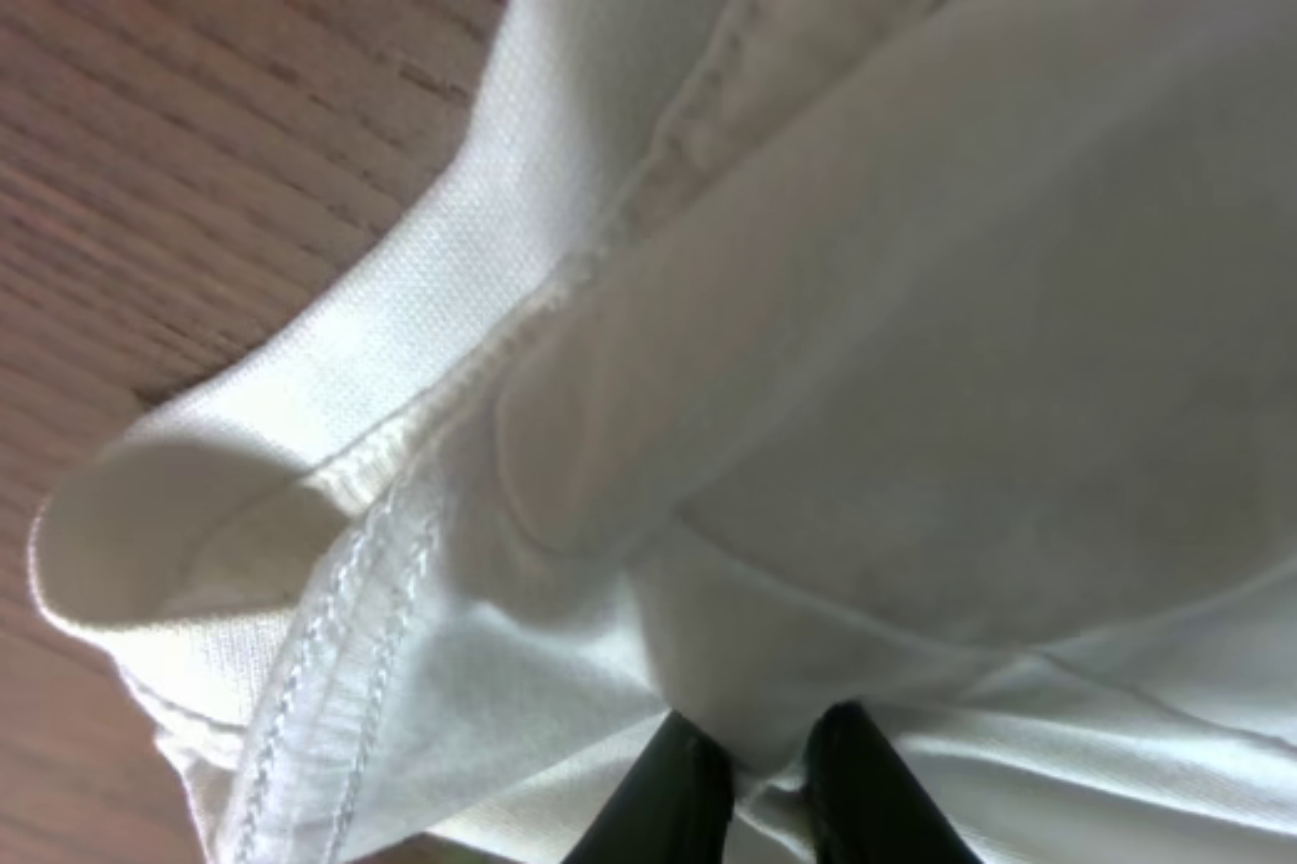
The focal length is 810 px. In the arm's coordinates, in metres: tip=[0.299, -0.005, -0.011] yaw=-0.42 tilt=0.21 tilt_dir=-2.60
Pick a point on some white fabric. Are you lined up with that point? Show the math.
White fabric: pixel (969, 397)
Going straight down, the gripper lands at: (761, 735)
Error right in the image ≈ 0.016 m
Error up in the image ≈ 0.050 m
Image right, in the arm's axes = (cos(yaw), sin(yaw)) = (cos(-0.42), sin(-0.42)) = (0.913, -0.408)
Image up, in the arm's axes = (-sin(yaw), cos(yaw)) = (0.408, 0.913)
Move = error right × image right + error up × image up = 0.016 × (0.913, -0.408) + 0.050 × (0.408, 0.913) = (0.035, 0.039) m
Goal = tip + move = (0.299, -0.005) + (0.035, 0.039) = (0.334, 0.034) m
Distance to move = √(0.035² + 0.039²) = 0.052 m
Lined up (within 0.02 m)? 0.052 ≥ 0.02, so no
